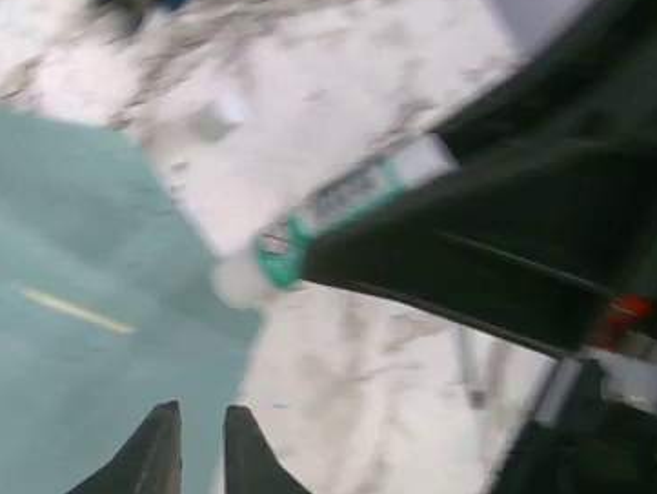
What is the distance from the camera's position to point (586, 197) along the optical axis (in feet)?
0.611

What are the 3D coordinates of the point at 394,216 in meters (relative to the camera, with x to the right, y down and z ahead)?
(0.017, -0.008, 0.195)

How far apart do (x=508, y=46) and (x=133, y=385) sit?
0.466 metres

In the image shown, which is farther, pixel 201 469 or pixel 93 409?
pixel 201 469

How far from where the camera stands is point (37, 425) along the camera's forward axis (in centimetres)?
28.0

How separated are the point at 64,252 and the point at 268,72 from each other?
18.5cm

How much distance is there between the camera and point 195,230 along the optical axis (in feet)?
1.207

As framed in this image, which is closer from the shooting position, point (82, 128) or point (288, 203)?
point (82, 128)

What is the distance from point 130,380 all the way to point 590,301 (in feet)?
0.660

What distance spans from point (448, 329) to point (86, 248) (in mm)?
254

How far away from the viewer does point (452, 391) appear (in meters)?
0.464

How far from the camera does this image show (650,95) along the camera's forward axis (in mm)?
169

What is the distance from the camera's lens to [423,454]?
0.429 metres

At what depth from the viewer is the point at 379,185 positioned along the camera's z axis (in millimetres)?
206

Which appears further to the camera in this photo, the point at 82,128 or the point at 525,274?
the point at 82,128

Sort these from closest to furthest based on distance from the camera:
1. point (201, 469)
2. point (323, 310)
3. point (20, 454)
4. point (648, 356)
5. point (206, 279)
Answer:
point (648, 356) < point (20, 454) < point (201, 469) < point (206, 279) < point (323, 310)

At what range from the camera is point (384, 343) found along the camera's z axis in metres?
0.436

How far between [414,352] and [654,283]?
266mm

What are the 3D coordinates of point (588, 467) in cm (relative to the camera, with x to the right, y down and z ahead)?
(17.0, 14.5, 47.8)

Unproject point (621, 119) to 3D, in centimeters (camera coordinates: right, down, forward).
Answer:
(6.5, -2.8, 17.2)

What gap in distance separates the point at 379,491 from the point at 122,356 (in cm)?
17.1

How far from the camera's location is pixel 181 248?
35.7cm

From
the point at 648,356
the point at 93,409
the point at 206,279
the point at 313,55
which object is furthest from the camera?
the point at 313,55
